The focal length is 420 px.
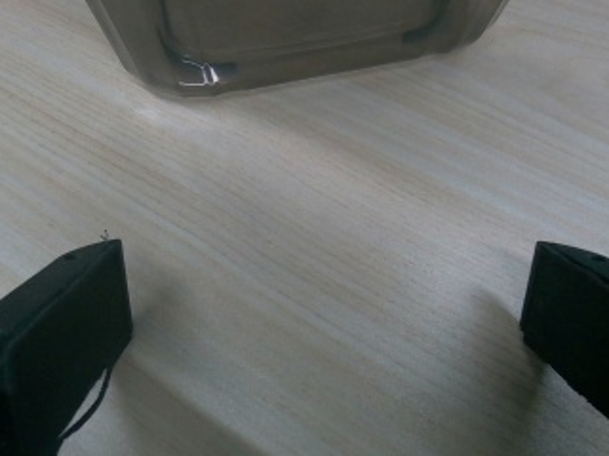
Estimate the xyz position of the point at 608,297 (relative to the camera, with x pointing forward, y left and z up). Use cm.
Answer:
(6.8, -4.9, -1.1)

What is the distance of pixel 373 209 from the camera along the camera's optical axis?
113mm

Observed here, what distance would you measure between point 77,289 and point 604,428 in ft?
0.36

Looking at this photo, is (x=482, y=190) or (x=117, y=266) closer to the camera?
(x=117, y=266)

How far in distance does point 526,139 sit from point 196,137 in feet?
0.32

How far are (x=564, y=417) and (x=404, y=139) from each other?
8.0 cm

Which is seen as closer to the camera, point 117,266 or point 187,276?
point 117,266

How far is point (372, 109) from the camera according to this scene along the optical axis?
0.13 meters

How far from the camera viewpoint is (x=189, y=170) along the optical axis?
117mm

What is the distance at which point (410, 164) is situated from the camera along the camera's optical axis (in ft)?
0.40

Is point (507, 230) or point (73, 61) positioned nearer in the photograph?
point (507, 230)

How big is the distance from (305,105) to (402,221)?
4.8 centimetres

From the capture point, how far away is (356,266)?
106 millimetres

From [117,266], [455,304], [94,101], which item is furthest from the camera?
[94,101]

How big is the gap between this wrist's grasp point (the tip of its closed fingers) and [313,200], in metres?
0.01

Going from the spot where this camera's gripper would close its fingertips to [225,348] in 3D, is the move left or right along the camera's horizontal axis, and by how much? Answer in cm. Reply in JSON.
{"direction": "left", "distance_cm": 2.3}

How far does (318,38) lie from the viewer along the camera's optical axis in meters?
0.14

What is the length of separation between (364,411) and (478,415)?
2.5 centimetres

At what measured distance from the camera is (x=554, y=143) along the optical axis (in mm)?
125

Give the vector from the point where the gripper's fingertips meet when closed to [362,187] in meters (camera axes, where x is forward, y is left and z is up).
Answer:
(0.004, -0.012, 0.018)

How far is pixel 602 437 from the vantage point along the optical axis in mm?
90

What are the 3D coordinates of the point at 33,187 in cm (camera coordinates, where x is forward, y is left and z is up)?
(11.3, 7.6, 1.2)

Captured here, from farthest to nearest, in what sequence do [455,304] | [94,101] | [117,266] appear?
[94,101] → [455,304] → [117,266]

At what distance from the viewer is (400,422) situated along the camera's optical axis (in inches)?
3.54

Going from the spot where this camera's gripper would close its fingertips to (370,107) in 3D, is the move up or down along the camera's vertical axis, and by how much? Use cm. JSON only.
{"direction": "up", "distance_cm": 4.4}

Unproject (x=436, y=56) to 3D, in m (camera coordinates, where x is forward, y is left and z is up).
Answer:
(0.141, -0.044, 0.058)
